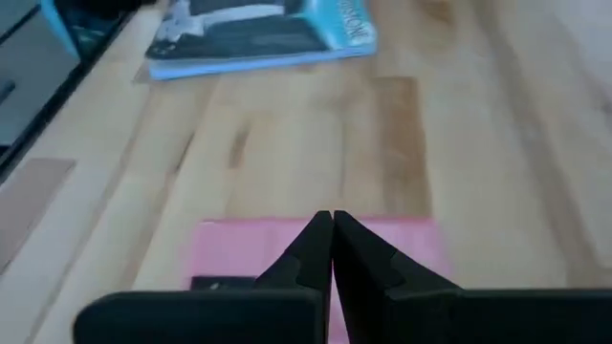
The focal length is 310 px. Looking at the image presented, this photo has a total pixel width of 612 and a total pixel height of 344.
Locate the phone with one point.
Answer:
(218, 283)

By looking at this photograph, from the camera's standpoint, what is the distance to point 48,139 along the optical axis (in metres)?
0.260

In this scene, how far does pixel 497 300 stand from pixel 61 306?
0.228 meters

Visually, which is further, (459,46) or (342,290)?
(459,46)

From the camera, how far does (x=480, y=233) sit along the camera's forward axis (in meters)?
0.186

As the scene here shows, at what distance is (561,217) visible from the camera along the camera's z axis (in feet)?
0.612

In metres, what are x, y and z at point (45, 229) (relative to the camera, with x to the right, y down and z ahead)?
(-0.176, 0.040, 0.211)

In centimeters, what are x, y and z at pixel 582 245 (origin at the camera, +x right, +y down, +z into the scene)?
(16.2, 4.2, 17.7)

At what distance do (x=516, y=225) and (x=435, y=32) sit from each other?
8.03 inches

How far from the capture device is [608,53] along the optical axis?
0.265 m

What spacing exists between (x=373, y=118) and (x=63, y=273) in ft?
0.775

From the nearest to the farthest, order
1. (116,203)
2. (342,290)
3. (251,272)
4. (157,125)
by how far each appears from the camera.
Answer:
(342,290) → (251,272) → (116,203) → (157,125)

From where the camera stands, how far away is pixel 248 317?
0.113ft

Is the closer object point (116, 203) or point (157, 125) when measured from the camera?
point (116, 203)

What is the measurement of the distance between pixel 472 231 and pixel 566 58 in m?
0.199

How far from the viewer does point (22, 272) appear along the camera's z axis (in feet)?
0.638

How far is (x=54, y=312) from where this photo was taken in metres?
0.179

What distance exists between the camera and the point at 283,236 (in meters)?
0.195
